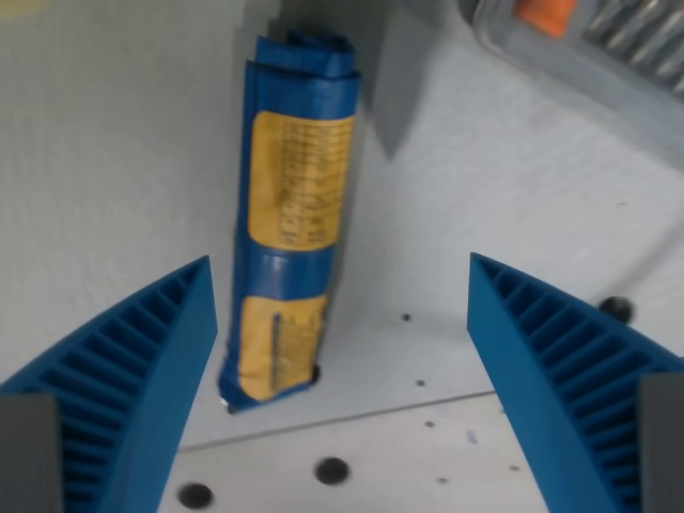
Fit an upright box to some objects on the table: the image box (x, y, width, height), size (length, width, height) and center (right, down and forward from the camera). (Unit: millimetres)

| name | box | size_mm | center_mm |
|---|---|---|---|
| blue rolled plastic packet | [219, 32, 141, 378] | [148, 38, 31] | [-22, -9, 250] |

